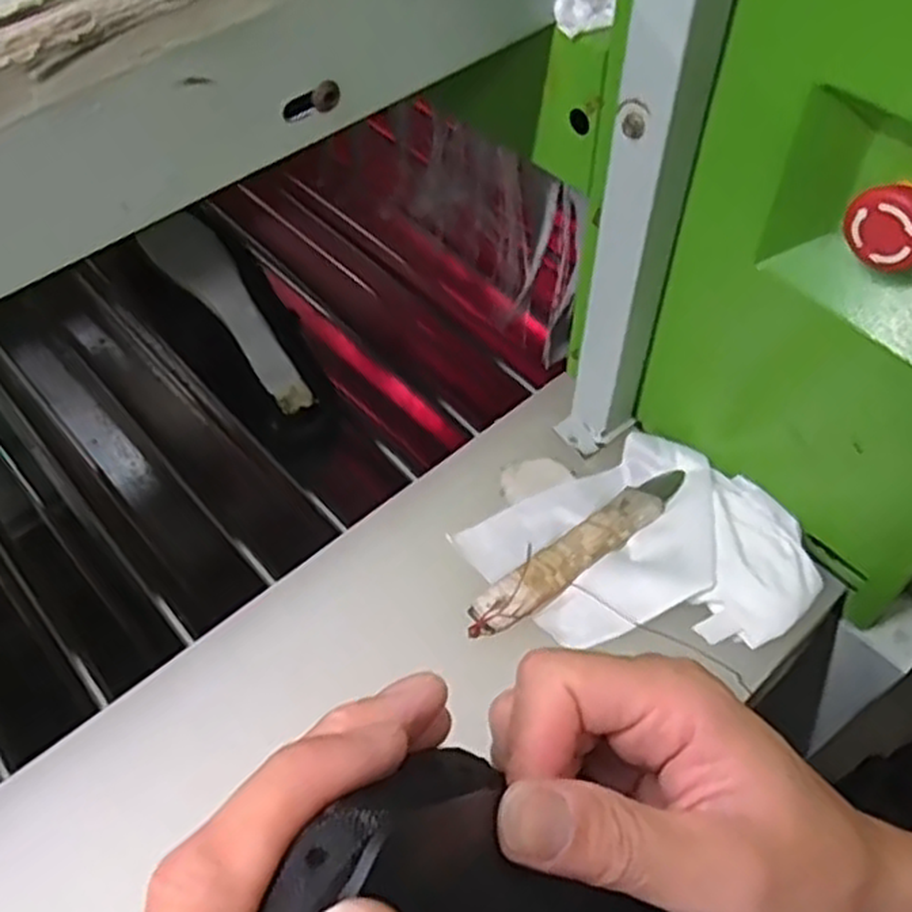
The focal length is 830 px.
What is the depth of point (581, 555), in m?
0.493
